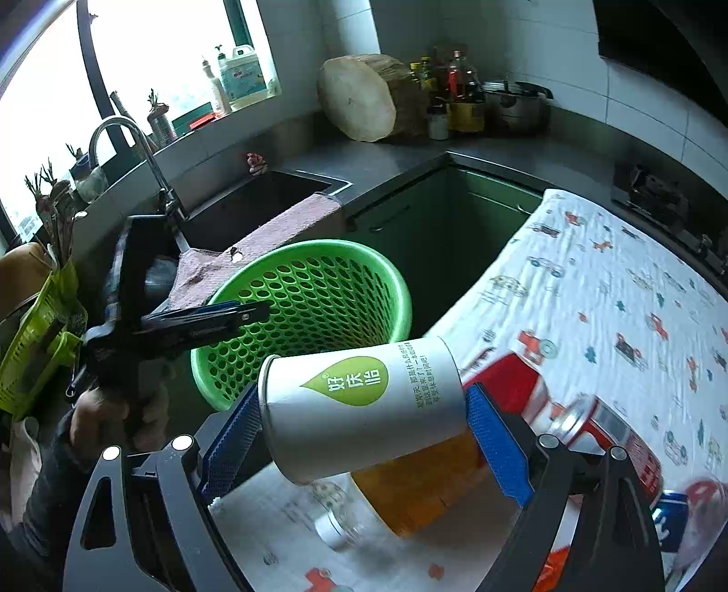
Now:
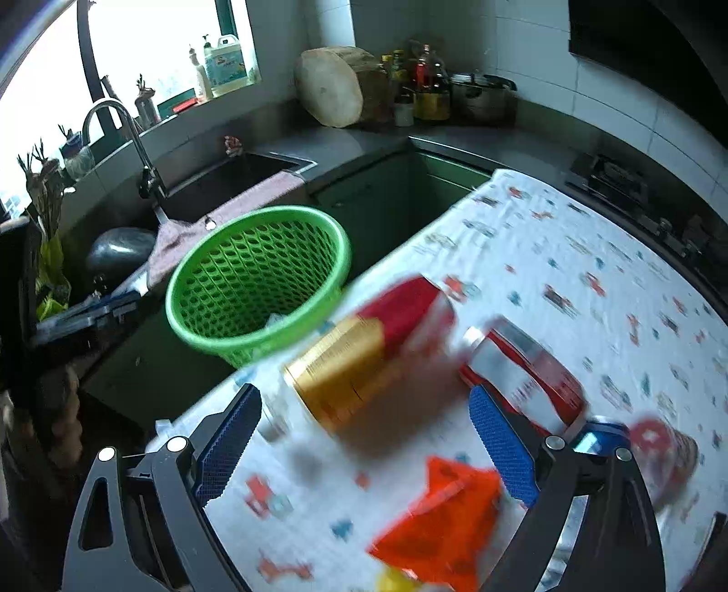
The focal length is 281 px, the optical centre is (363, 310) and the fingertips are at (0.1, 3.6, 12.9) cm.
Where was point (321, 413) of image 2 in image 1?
[397, 523]
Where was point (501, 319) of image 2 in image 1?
[596, 403]
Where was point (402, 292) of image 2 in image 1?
[492, 379]
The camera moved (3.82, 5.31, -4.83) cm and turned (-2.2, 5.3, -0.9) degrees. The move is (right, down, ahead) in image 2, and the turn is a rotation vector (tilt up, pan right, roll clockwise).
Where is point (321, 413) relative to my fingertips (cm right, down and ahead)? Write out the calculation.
Match in image 1: (397, 523)
Lens distortion: too large to triangulate
Depth by eye ≈ 18.2 cm
Right of the camera ≈ -2.9 cm
Down from the camera ≈ 7.0 cm
Offset = (right, down, depth) − fingertips = (-2.9, 7.0, 18.2) − (0.1, 3.6, 12.9) = (-3.0, 3.4, 5.3) cm
Between the fingers? no
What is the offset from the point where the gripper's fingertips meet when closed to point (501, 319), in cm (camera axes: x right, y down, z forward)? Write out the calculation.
Match in image 1: (596, 403)
Lens distortion: too large to triangulate
Depth by eye ≈ 19.8 cm
Right of the camera ≈ 10.7 cm
Down from the camera ≈ 0.7 cm
Offset = (right, down, depth) − fingertips = (10.7, 0.7, 19.8) − (0.1, 3.6, 12.9) = (10.6, -2.9, 6.9) cm
Between the fingers? no
